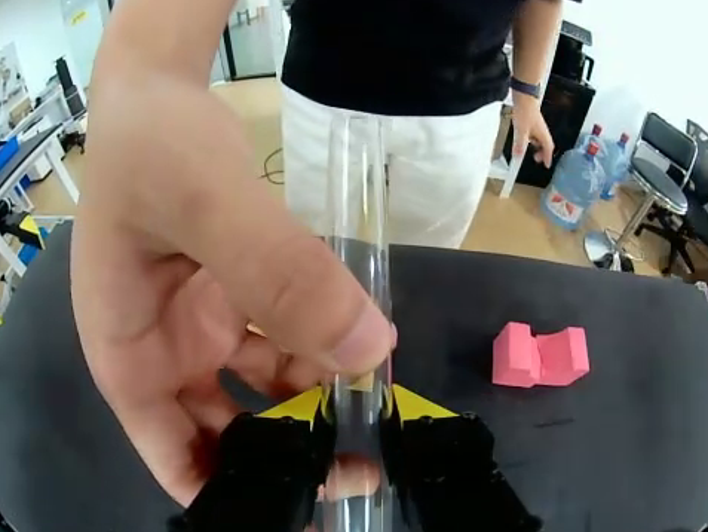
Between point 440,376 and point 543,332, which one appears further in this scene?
point 543,332

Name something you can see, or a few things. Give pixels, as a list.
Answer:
- clear glass test tube (358, 226)

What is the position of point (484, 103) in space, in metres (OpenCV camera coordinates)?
(0.184, -0.235, 0.379)

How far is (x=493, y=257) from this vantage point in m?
0.319

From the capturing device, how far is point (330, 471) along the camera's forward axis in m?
0.082

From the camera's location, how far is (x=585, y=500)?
15.4cm

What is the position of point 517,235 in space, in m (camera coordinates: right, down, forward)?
(0.784, -0.152, 1.367)

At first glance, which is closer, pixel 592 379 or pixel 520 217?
pixel 592 379

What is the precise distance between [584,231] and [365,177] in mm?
1799

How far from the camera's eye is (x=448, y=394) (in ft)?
0.755

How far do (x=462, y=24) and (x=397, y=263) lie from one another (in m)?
0.296

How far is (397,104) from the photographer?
1.252ft

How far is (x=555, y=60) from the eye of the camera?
1083 mm

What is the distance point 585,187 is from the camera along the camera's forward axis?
3.808 feet

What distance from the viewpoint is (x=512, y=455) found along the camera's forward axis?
0.633 ft

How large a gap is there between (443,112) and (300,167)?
247mm

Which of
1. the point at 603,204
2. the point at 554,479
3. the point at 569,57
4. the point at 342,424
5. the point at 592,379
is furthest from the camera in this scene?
the point at 603,204

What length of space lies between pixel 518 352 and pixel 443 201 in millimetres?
339
